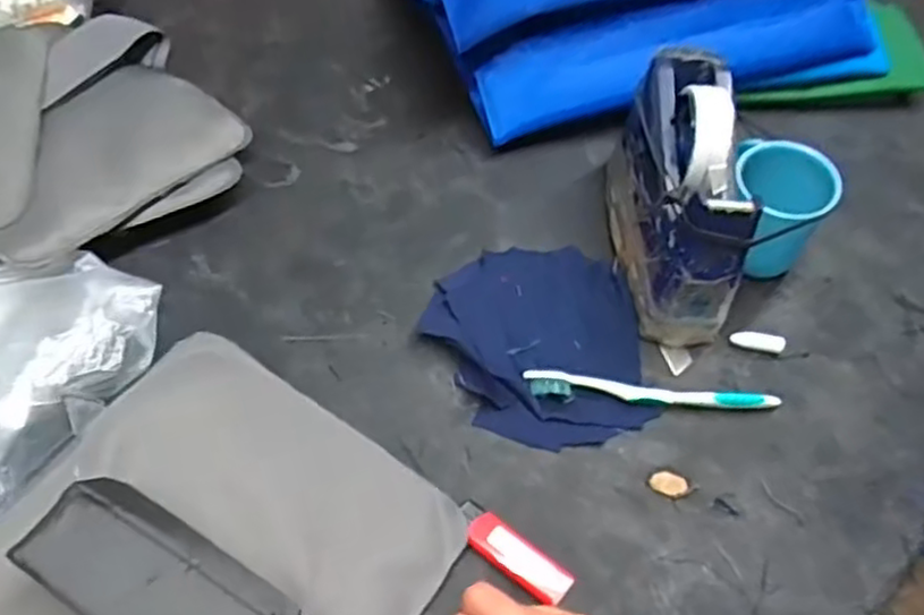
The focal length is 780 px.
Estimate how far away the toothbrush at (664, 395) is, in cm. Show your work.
Edge pixels: (526, 381), (782, 402)
Actual size across the view ≈ 17.8 cm
Size in the image = √((782 - 526)² + (402 - 381)²) = 257 px
Depth = focal length × actual size / size in the image = 780 × 17.8 / 257 = 54.0 cm
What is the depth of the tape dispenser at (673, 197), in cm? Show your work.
Edge pixels: (651, 62), (709, 343)
Actual size across the view ≈ 21.5 cm
Size in the image = √((709 - 651)² + (343 - 62)²) = 287 px
Depth = focal length × actual size / size in the image = 780 × 21.5 / 287 = 58.4 cm
